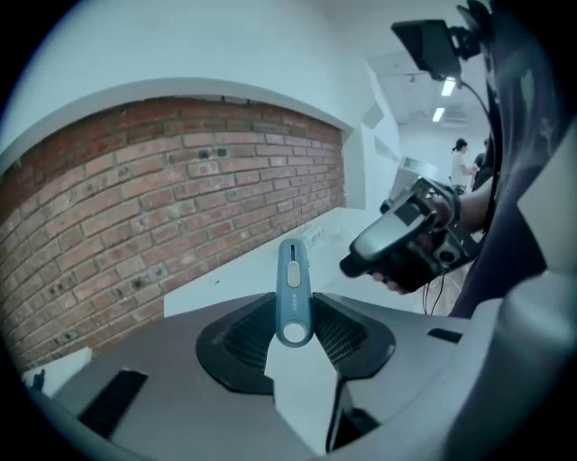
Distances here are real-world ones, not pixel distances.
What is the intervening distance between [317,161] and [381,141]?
1587 millimetres

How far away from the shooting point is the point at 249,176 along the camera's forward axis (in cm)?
55.1

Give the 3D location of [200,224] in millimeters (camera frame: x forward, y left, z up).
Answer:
(446, 331, 16)

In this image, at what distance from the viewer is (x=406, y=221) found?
0.095 metres

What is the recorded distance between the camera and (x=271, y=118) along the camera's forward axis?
560 millimetres

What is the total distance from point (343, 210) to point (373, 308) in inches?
39.61

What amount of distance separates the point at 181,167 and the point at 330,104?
873mm

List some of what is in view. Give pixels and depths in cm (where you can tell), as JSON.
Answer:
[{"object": "knife", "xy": [293, 287], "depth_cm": 10.2}, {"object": "brick wall", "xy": [134, 216]}]

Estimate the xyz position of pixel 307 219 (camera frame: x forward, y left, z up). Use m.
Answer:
(0.875, -0.112, 0.064)

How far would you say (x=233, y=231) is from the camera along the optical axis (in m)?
0.545

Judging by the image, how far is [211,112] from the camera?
0.378 m

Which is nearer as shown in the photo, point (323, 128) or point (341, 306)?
point (341, 306)

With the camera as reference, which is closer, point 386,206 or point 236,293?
point 386,206

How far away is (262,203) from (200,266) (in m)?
0.378

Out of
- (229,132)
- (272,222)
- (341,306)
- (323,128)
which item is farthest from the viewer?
(323,128)

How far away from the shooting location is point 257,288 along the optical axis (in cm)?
37.3

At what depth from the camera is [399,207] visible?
10.2 centimetres

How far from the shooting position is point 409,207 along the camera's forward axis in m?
0.098
